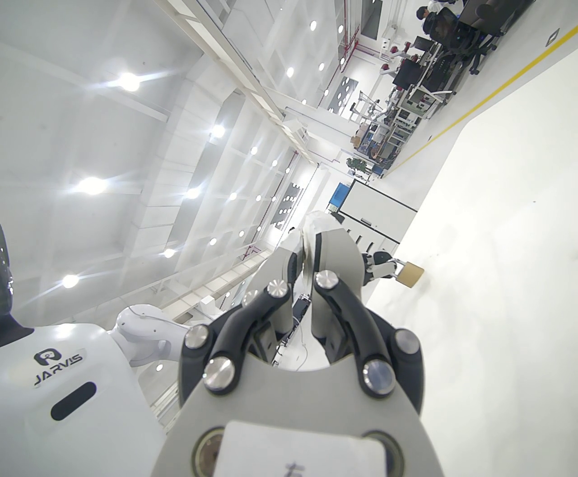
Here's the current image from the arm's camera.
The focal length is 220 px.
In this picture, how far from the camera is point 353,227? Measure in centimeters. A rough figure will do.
I'd estimate 192 centimeters.
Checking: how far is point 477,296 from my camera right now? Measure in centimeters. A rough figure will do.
It's about 25 centimeters away.
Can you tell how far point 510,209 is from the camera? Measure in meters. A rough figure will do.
About 0.26 meters from the camera.
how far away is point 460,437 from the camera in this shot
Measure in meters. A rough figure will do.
Maybe 0.18 meters.
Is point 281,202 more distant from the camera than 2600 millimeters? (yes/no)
yes
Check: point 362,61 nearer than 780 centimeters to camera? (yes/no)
yes
